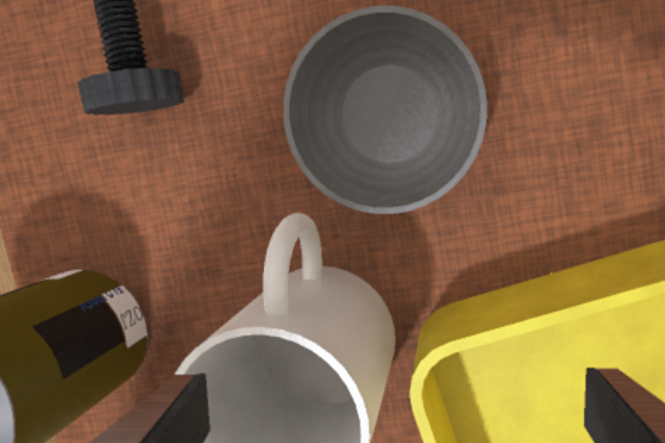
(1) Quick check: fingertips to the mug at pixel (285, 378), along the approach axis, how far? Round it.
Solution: Close to 19 cm.
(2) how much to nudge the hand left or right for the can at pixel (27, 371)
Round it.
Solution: Best guess: 15 cm left.
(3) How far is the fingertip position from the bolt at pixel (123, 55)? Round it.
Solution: It's 24 cm.
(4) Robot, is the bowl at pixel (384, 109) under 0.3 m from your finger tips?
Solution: Yep.
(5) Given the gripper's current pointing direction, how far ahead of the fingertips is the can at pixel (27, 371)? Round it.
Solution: Roughly 11 cm ahead of the tips.
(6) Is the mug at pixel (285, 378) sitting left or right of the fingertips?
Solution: Should be left.
